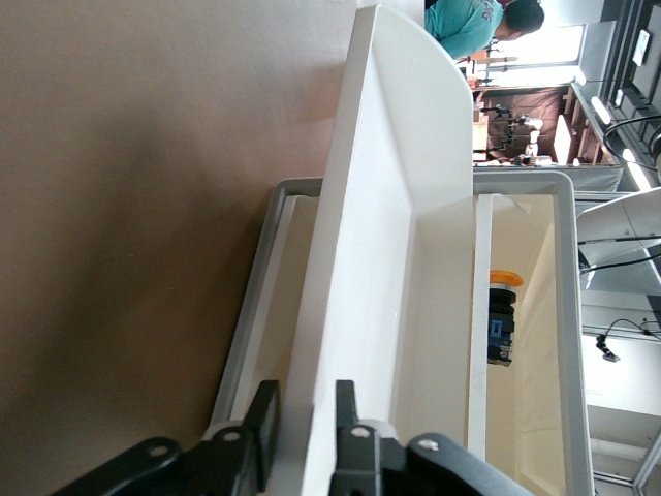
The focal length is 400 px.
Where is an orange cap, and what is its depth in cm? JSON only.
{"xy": [508, 278], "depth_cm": 35.0}
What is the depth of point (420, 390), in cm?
32.5
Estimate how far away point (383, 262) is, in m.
0.298
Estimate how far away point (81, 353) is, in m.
0.229
